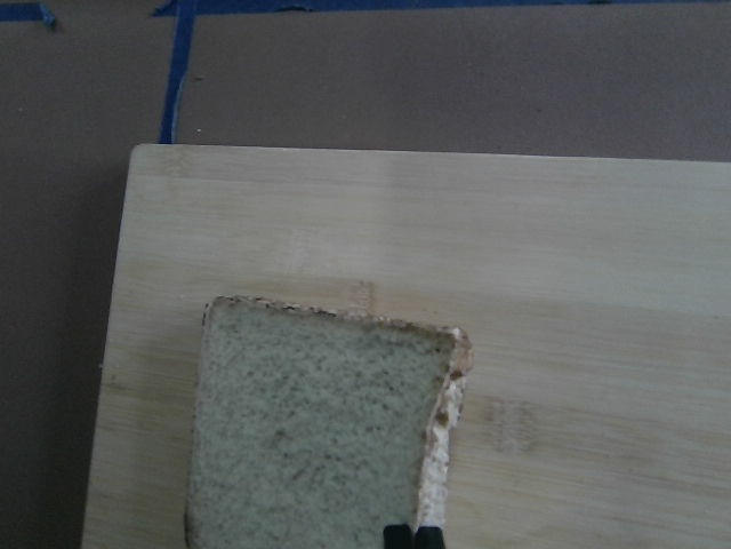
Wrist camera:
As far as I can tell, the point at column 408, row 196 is 215 mm from the camera.
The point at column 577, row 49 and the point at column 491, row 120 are 45 mm apart.
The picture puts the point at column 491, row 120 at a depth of 225 mm.
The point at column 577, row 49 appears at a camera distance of 220 mm.
